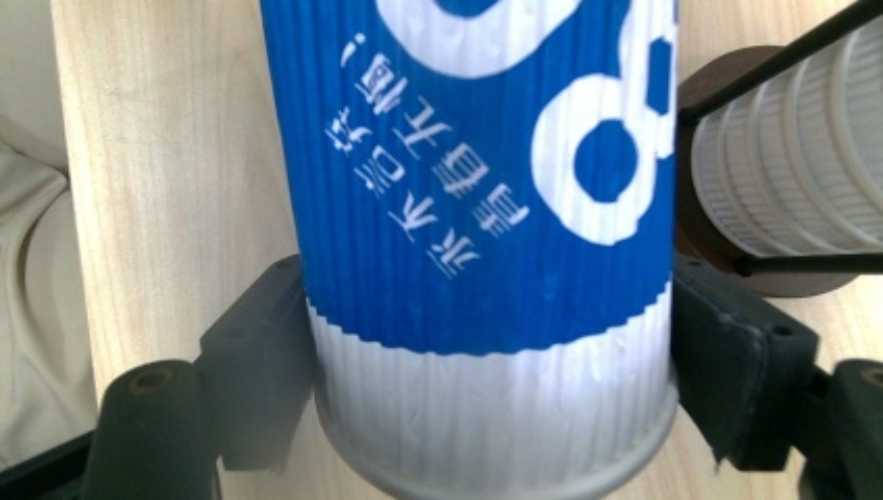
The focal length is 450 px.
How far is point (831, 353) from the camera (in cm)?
19.3
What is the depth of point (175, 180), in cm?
17.8
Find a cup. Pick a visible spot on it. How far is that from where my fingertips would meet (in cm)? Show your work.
Where the fingertips would meet: pixel (476, 284), depth ≈ 11.2 cm
Cup: pixel (469, 209), depth ≈ 4.5 cm
Ahead = object depth - fingertip depth = 4.5 - 11.2 = -6.7 cm
Right of the fingertips ≈ -0.6 cm
Down from the fingertips ≈ -1.2 cm
Distance = √(ahead² + right² + down²) = √((-6.7)² + (-0.6)² + (-1.2)²) = 6.8 cm
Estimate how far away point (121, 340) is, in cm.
17.3
